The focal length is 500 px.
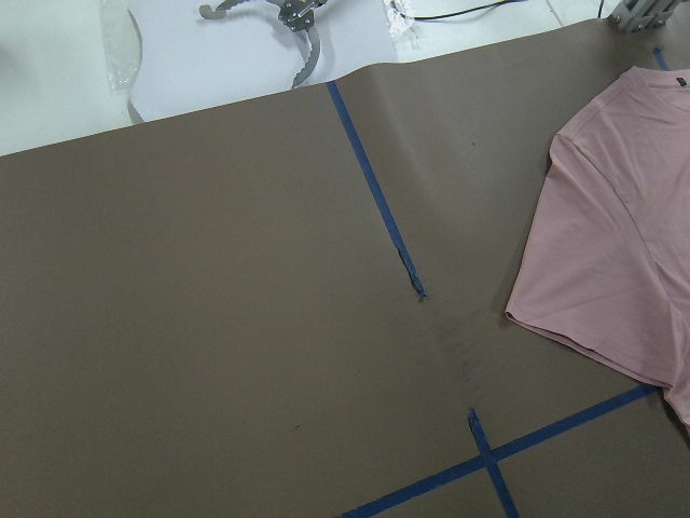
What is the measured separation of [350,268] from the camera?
46.7cm

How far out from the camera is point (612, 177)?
0.54m

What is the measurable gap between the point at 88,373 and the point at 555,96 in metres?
0.55

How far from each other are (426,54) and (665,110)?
0.31 m

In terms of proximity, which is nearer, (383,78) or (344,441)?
(344,441)

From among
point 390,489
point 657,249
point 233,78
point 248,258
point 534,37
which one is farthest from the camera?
point 233,78

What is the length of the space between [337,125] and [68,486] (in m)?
0.40

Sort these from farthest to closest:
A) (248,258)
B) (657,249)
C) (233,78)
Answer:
(233,78) > (657,249) > (248,258)

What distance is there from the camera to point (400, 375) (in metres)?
0.44

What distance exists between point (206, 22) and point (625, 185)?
558 millimetres

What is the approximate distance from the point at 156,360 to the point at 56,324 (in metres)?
0.09

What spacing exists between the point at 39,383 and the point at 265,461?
0.19m

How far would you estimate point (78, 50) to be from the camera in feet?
2.11

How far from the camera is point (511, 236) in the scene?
1.637ft

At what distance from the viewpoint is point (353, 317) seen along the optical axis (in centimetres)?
45.2

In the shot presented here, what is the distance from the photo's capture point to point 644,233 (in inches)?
20.35

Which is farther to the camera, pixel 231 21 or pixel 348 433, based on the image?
pixel 231 21

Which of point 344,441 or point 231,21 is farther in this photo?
point 231,21

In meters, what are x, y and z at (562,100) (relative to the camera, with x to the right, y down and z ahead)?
(0.244, -0.181, 0.565)

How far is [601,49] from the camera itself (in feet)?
1.96

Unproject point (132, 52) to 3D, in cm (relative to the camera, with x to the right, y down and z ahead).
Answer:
(-27.7, -27.2, 65.0)

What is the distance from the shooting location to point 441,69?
559 mm

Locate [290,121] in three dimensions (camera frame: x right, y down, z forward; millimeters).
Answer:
(-56, -144, 513)
